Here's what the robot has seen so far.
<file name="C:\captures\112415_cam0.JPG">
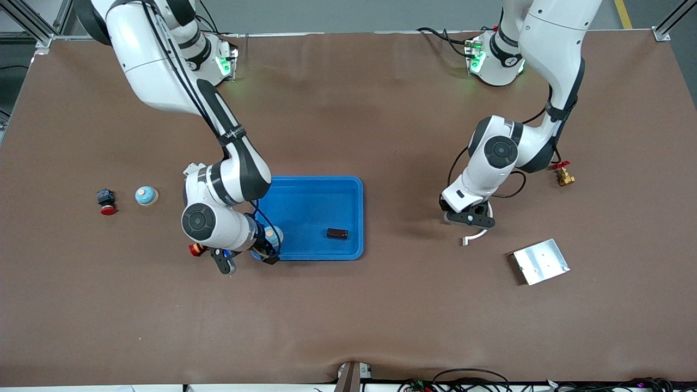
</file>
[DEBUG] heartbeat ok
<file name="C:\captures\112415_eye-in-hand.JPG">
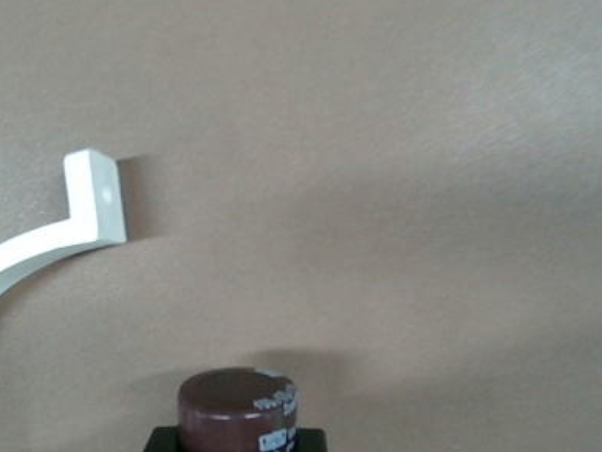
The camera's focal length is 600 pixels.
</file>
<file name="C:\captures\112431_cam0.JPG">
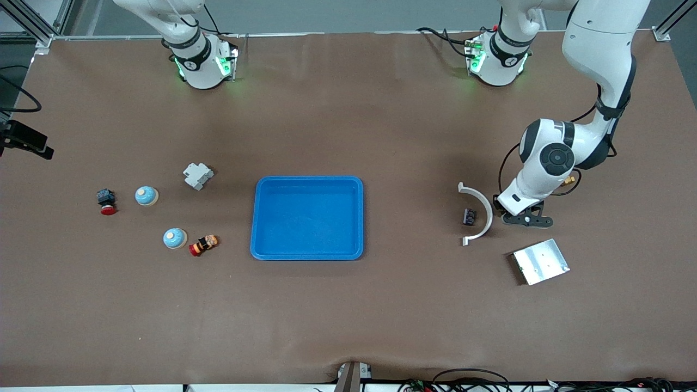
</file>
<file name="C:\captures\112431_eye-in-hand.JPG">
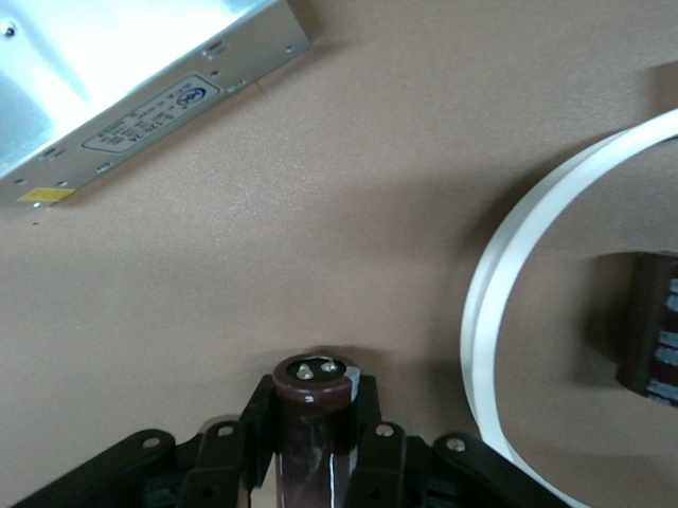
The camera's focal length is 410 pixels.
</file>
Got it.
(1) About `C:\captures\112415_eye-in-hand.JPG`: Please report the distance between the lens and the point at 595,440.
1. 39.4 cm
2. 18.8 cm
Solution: 2. 18.8 cm
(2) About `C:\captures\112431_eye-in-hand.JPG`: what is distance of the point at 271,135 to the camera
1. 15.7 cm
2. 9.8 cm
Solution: 1. 15.7 cm
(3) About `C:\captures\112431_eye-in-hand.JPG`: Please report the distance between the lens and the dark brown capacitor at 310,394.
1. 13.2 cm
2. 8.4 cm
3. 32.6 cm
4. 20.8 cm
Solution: 1. 13.2 cm
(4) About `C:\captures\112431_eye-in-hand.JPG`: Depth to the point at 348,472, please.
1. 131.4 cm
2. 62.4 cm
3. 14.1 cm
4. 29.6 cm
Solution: 3. 14.1 cm
